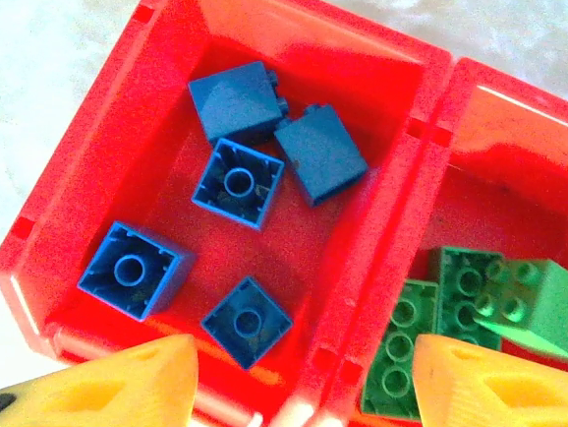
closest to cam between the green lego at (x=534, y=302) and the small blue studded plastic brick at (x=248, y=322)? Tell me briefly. The green lego, I think.
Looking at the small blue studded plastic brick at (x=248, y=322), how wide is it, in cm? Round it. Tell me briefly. About 3 cm.
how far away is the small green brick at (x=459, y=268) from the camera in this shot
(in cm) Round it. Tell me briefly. About 19 cm.
